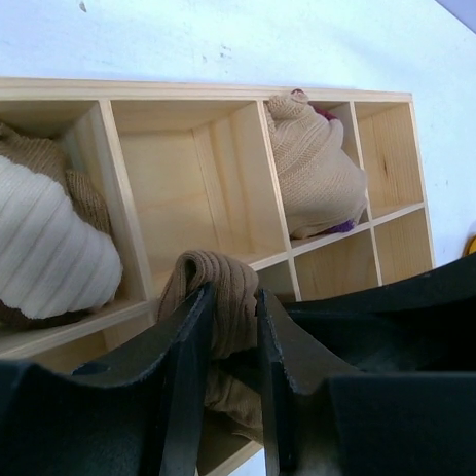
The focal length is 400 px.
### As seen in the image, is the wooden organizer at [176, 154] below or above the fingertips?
above

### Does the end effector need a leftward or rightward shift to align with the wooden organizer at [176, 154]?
left

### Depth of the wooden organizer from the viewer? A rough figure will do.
~21 centimetres

